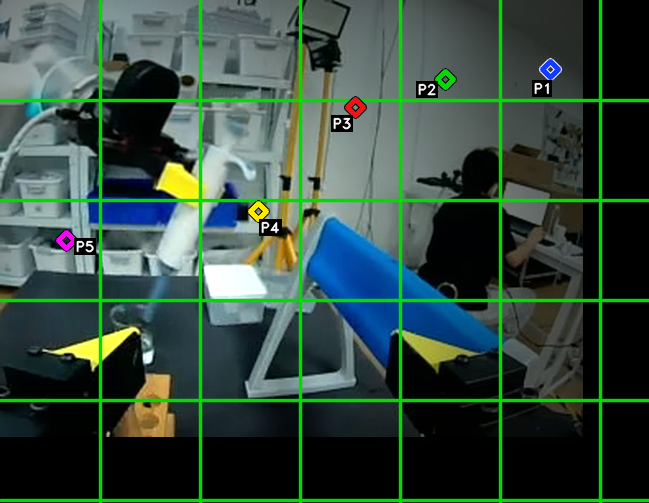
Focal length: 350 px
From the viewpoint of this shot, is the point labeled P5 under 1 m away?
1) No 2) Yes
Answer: 1
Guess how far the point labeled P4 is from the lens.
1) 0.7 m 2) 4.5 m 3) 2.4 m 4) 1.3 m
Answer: 3
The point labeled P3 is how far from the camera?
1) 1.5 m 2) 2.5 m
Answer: 2
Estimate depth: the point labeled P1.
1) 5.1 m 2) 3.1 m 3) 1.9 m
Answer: 2
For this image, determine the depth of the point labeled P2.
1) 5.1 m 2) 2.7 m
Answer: 2
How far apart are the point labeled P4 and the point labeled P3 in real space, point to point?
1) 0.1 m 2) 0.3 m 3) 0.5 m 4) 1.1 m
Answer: 4
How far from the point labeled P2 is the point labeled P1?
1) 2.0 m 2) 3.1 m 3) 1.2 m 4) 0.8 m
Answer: 1
